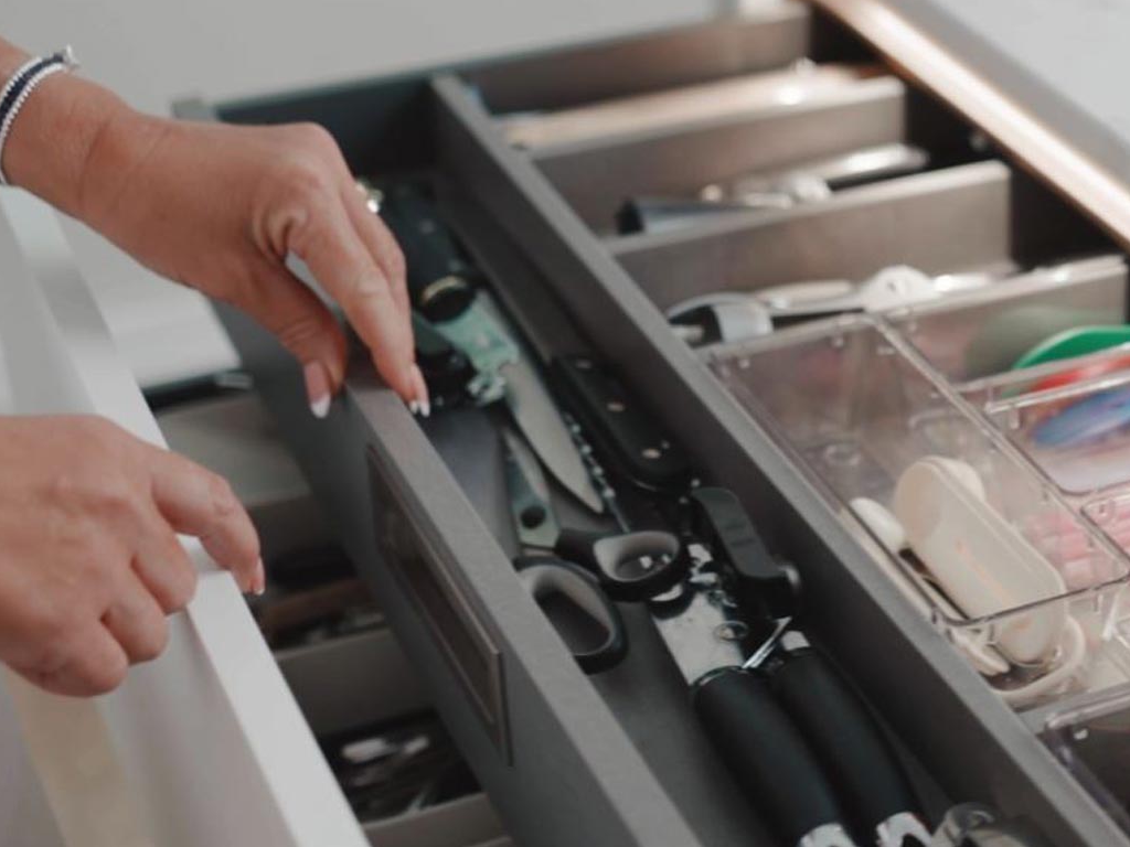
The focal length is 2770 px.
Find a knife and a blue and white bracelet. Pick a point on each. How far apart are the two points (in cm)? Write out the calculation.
Knife: at (481, 335), depth ≈ 124.3 cm
Blue and white bracelet: at (13, 106), depth ≈ 121.3 cm
Offset across the image ≈ 22.4 cm
Depth offset = 124.3 − 121.3 = 3.0 cm
Total distance = √(offset across the image² + depth offset²) = √(22.4² + 3.0²) = 22.6 cm
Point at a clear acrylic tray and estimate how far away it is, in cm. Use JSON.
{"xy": [889, 435], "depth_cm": 124.8}
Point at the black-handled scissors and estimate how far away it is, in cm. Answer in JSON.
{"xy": [630, 561], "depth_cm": 113.0}
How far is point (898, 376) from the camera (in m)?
1.231
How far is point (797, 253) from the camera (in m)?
1.337
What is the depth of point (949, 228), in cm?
136.5
